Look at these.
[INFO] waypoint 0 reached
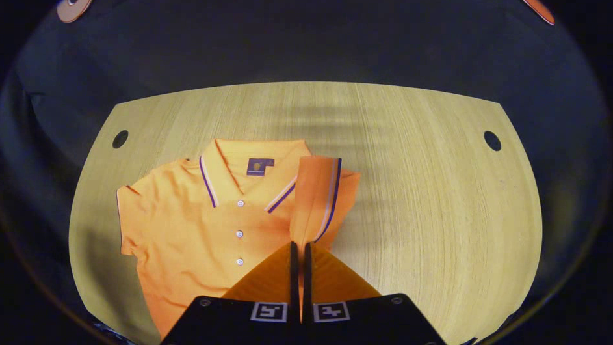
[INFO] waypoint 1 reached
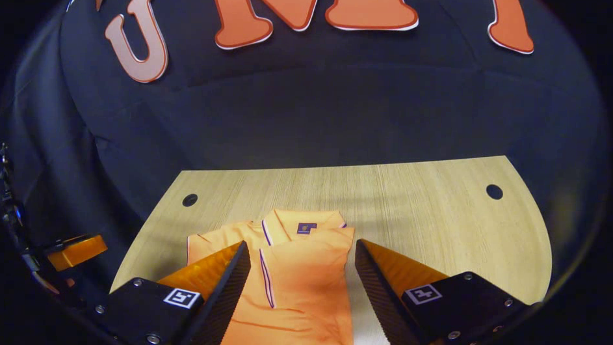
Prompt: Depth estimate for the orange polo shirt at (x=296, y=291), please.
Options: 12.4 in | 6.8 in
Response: 12.4 in

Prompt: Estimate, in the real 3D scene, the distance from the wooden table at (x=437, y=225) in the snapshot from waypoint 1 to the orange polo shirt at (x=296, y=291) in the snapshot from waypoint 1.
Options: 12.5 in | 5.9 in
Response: 12.5 in

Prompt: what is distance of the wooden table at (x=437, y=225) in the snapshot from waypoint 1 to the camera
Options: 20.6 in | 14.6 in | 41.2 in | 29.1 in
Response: 14.6 in

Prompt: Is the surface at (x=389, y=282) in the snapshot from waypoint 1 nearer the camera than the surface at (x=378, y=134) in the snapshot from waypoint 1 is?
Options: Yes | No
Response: Yes

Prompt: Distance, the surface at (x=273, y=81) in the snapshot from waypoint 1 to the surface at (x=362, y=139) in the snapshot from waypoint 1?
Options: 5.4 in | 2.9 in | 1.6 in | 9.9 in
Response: 9.9 in

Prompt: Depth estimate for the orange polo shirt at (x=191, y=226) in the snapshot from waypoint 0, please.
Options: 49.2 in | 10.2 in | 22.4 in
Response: 10.2 in

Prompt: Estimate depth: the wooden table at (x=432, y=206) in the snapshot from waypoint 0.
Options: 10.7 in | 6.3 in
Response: 10.7 in

